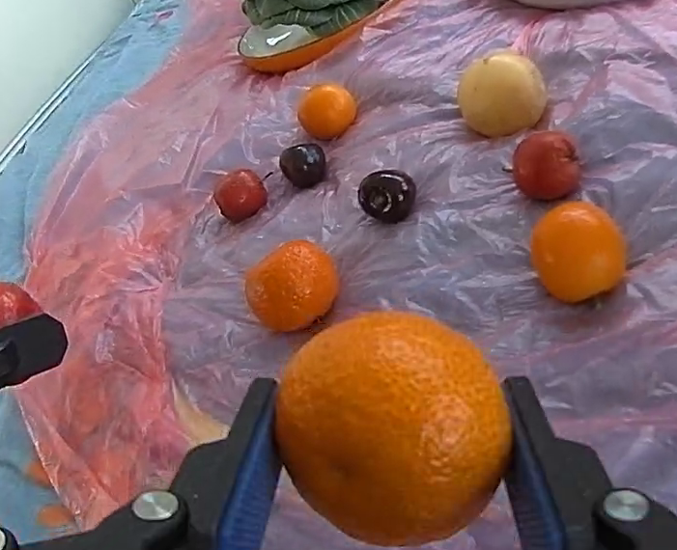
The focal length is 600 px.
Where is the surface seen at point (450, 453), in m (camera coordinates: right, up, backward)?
(0.018, -0.029, -0.092)

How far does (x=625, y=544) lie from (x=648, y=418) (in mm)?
132

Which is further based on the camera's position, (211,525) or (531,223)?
(531,223)

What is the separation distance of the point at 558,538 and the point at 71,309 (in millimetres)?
348

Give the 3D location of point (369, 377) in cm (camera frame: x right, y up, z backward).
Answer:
(0.5, -1.7, -9.7)

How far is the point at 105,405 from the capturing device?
0.992 ft

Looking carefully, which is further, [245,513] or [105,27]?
[105,27]

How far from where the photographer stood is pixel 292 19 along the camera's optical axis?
461 millimetres

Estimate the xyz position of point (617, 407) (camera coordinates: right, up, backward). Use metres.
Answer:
(0.097, -0.048, -0.190)

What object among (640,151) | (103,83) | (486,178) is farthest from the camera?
(103,83)

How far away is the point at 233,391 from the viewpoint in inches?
10.85

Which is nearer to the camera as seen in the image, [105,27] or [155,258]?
[155,258]

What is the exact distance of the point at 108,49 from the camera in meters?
0.817

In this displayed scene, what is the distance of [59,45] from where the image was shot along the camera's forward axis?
1.142 metres

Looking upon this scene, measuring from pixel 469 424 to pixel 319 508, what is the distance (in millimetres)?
33

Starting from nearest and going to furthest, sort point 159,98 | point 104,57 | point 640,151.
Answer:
point 640,151 < point 159,98 < point 104,57

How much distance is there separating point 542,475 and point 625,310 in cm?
15.2

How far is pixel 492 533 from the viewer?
18.3 centimetres

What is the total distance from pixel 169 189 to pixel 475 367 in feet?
1.117

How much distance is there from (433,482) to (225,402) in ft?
0.645

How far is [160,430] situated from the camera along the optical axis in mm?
277

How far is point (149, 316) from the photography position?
0.330 metres

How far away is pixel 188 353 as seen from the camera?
304mm
